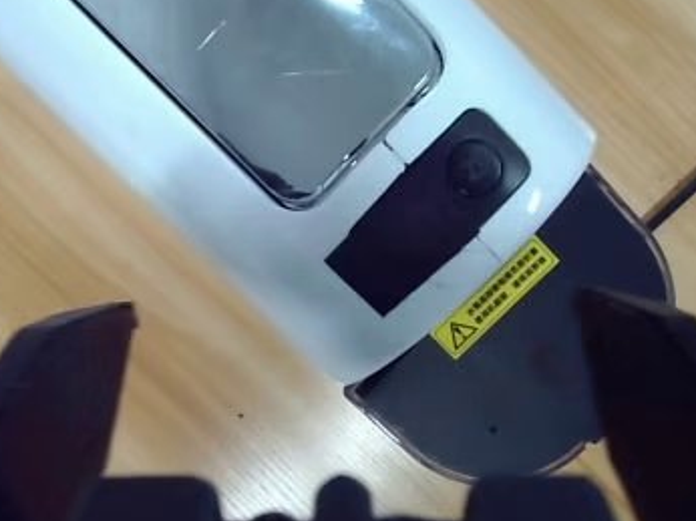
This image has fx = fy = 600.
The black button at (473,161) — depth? Around 131 mm.
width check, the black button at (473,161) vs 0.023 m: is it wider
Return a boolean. False
